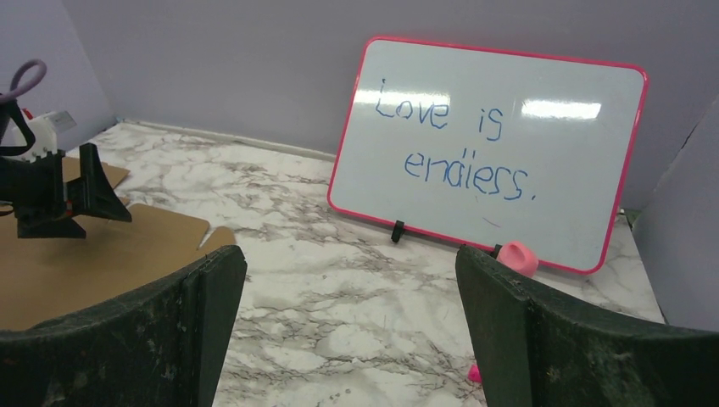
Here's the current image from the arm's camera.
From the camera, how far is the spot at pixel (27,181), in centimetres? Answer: 44.9
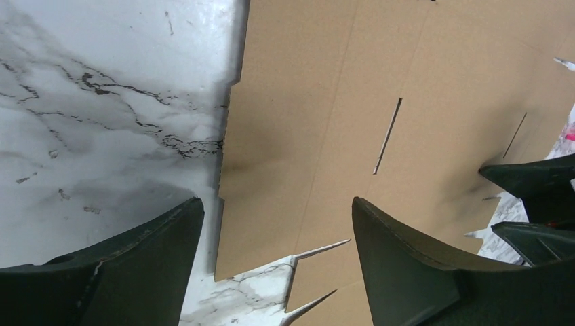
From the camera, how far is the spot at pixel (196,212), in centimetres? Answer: 13.7
